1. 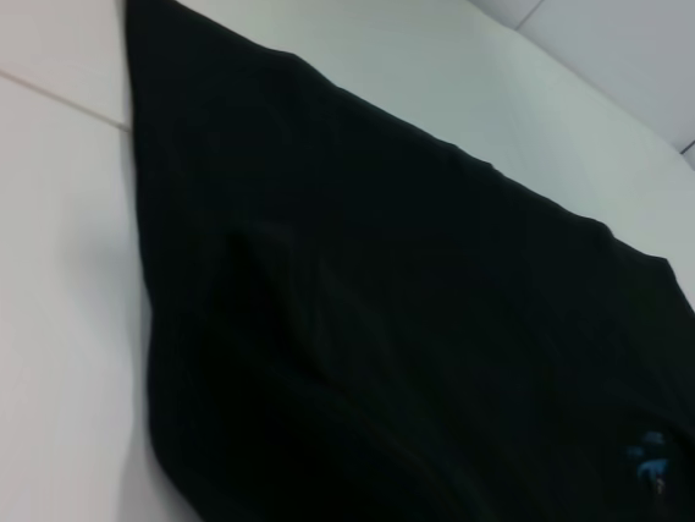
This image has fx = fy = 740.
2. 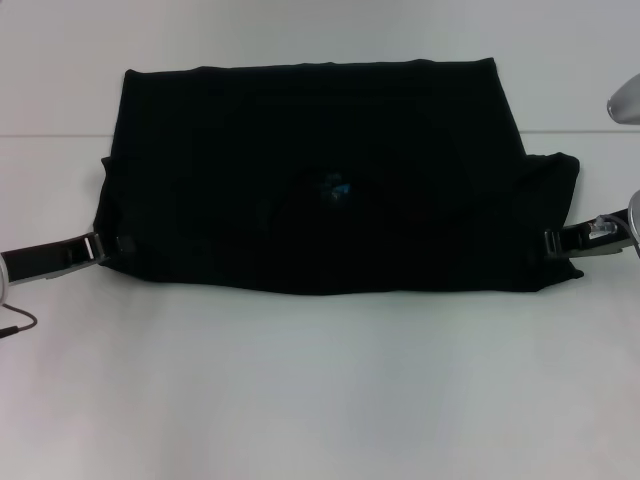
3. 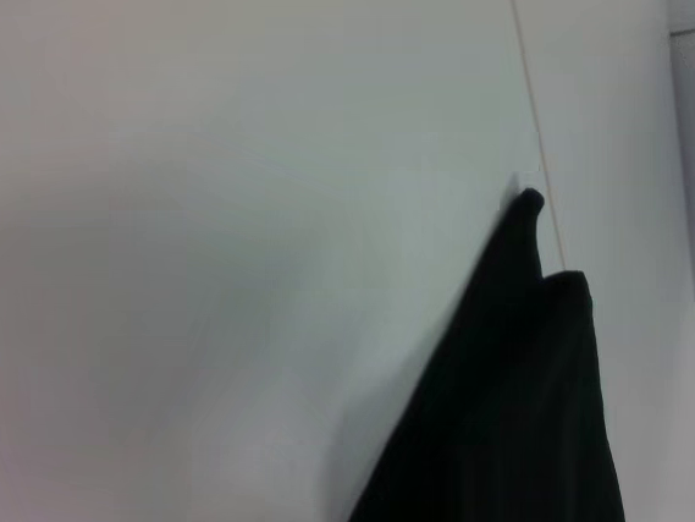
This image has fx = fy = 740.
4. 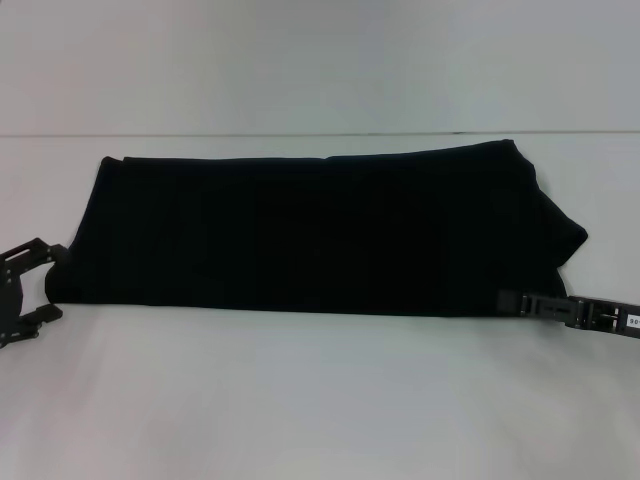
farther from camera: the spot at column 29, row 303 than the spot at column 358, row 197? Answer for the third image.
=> no
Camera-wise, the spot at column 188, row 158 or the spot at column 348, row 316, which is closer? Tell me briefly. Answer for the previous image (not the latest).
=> The spot at column 188, row 158 is closer to the camera.
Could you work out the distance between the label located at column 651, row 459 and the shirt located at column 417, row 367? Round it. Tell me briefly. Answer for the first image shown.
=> ~17 centimetres
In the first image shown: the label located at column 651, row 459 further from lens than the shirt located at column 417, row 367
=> yes
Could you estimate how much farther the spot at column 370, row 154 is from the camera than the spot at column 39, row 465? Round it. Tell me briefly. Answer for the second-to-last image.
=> Something like 10 centimetres.
